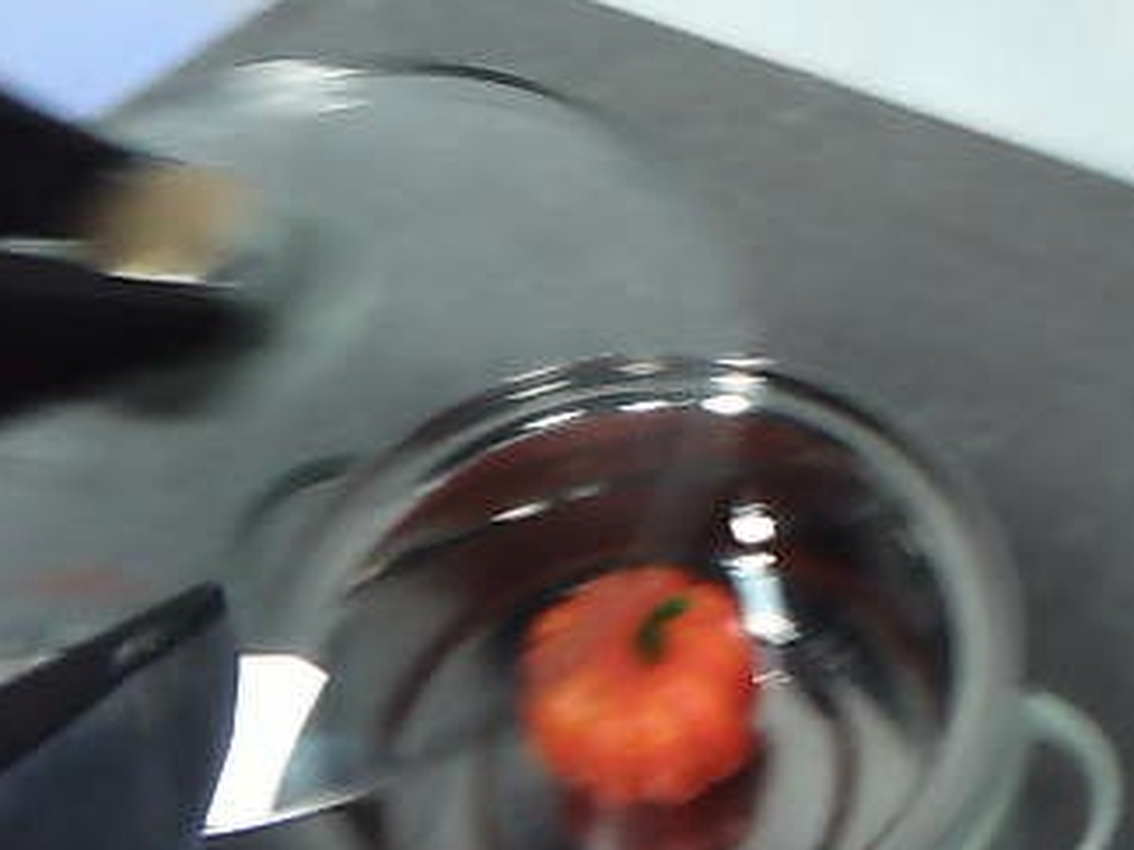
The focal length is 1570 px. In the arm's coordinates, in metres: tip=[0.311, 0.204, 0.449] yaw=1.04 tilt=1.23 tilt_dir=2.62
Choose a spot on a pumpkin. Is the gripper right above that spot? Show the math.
Pumpkin: pixel (642, 687)
Going straight down, the gripper lands: below the image
Offset right in the image ≈ -0.049 m
Offset up in the image ≈ 0.219 m
Image right, in the arm's axes = (cos(yaw), sin(yaw)) = (cos(1.04), sin(1.04)) = (0.506, 0.862)
Image up, in the arm's axes = (-sin(yaw), cos(yaw)) = (-0.862, 0.506)
Move = offset right * image right + offset up * image up = -0.049 * (0.506, 0.862) + 0.219 * (-0.862, 0.506) = (-0.214, 0.069) m
Target = tip + move = (0.311, 0.204) + (-0.214, 0.069) = (0.097, 0.273) m
Distance to move = sqrt((-0.214)^2 + 0.069^2) = 0.225 m
Lined up (within 0.02 m)? 0.225 >= 0.02, so no
